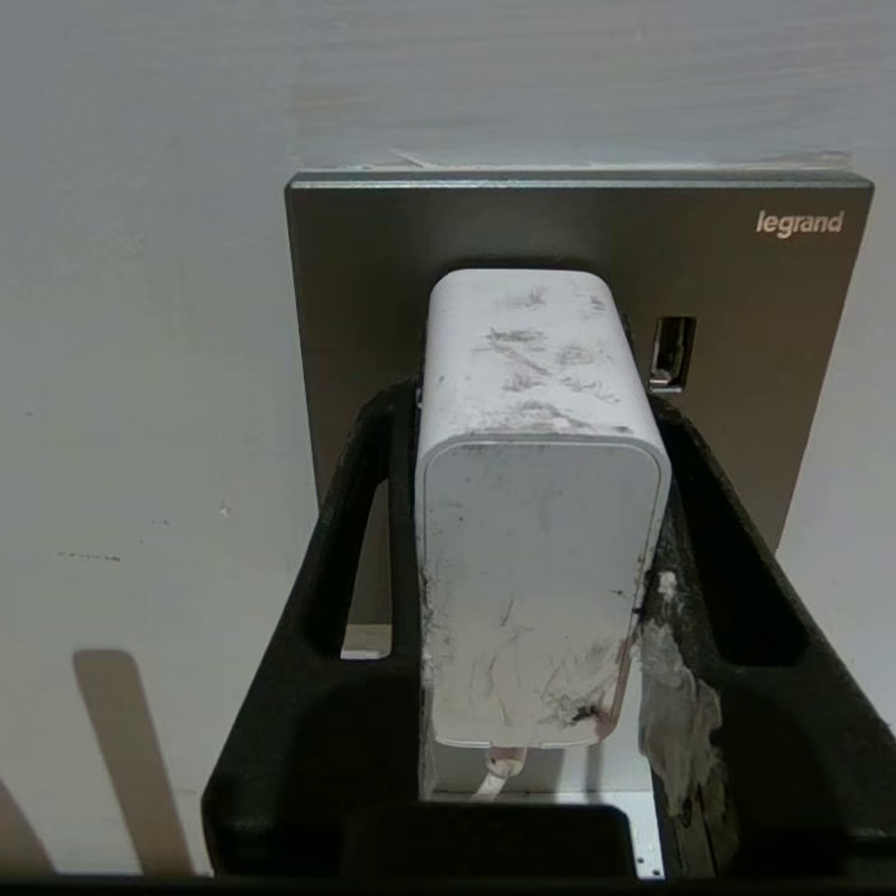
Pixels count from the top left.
To grasp the white adapter at (541,513), the gripper must open about 30 millimetres.
Based on the photo, the length of the white adapter at (541,513) is estimated at 71 millimetres.
The grey wall socket at (576,234) appears at a camera distance of 120 millimetres.
The white adapter at (541,513) sits 101 millimetres from the camera.
